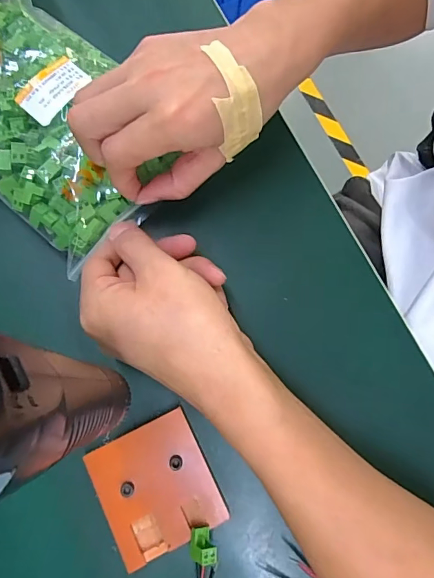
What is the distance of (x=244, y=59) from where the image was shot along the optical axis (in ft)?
0.804

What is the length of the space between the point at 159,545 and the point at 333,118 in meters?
1.097

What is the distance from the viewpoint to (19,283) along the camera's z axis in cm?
32.3

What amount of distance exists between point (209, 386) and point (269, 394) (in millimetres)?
31

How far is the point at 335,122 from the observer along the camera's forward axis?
1.131 metres

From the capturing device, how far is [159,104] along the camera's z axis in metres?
0.234

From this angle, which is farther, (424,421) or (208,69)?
(424,421)

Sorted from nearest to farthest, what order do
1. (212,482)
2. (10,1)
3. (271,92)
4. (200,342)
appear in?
1. (200,342)
2. (271,92)
3. (212,482)
4. (10,1)

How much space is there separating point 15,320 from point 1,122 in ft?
0.480

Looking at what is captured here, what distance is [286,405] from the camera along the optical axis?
0.754 feet

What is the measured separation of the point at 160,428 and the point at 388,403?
15.8 centimetres

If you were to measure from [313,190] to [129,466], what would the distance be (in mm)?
240

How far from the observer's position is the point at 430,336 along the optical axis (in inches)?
14.58

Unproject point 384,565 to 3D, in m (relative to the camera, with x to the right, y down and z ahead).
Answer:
(0.077, 0.127, 0.212)

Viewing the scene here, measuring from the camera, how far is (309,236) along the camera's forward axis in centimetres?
33.5

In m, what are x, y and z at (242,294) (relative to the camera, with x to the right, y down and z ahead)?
(0.018, 0.003, 0.321)

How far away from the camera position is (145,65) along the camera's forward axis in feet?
0.795

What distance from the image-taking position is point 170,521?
0.933ft

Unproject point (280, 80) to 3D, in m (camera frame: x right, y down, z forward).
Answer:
(0.038, -0.127, 0.257)

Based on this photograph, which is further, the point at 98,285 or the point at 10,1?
the point at 10,1

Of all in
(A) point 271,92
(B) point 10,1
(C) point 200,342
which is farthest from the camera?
(B) point 10,1

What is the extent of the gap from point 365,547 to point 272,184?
0.241 metres

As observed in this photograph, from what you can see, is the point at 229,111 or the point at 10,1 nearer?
the point at 229,111
